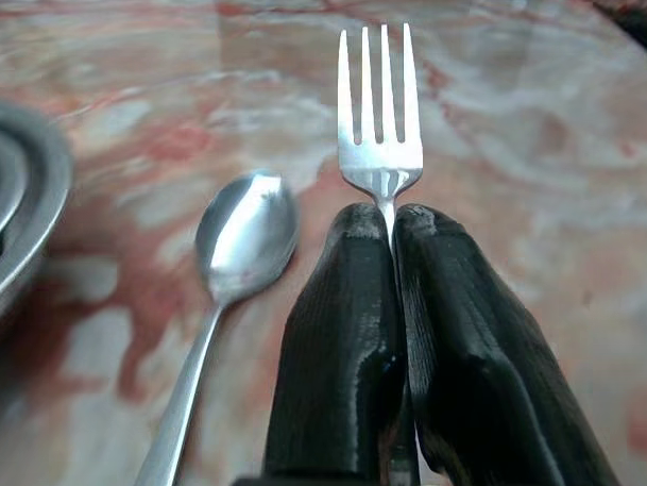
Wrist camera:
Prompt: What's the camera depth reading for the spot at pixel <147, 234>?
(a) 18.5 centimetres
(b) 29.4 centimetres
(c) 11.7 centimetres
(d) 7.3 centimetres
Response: a

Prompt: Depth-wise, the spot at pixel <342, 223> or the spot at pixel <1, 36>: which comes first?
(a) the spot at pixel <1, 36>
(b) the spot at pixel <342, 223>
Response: b

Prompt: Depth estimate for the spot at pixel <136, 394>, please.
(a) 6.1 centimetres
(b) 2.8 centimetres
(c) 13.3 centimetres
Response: c

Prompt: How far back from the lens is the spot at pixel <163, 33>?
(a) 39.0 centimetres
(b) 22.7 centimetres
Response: a

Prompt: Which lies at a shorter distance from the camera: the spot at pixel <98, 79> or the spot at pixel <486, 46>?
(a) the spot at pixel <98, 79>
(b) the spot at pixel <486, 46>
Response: a

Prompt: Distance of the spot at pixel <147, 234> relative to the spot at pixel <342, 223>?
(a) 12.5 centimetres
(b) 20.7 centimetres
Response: a

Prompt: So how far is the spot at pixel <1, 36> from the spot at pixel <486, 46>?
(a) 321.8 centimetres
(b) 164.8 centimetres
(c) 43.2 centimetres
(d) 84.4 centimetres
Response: c

